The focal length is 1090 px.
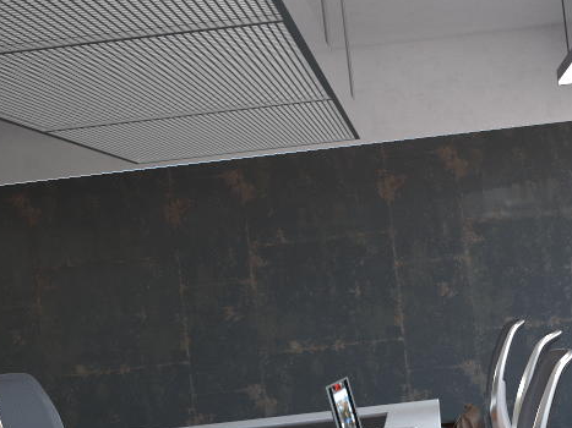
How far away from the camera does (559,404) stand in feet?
28.8

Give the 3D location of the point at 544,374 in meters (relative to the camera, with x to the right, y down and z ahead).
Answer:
(0.86, 0.54, 3.54)

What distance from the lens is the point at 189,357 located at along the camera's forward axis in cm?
919

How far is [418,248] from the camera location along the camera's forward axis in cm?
898

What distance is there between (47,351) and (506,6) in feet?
15.5

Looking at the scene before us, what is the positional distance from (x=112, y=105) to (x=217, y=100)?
1.47 feet

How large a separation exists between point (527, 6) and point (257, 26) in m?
5.13

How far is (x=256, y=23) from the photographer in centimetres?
334

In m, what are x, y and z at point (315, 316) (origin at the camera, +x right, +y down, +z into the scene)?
(0.25, 0.85, 9.07)

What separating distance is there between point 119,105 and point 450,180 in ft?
15.5

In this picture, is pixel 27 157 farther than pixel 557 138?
Yes

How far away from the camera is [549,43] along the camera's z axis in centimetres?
890

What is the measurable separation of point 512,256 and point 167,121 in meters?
4.41

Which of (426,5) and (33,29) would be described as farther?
(426,5)

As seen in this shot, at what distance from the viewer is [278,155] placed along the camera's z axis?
9.17 m

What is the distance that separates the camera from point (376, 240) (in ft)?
29.6

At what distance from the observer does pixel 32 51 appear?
11.7ft

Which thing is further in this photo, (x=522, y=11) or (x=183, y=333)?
(x=183, y=333)

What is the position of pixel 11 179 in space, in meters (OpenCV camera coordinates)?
(-2.28, -0.29, 9.45)

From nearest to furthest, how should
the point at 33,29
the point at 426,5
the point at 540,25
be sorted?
the point at 33,29
the point at 426,5
the point at 540,25

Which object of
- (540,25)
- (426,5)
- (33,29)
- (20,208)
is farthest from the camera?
(20,208)

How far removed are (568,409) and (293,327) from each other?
7.83 feet

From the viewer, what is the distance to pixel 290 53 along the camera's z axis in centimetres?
393
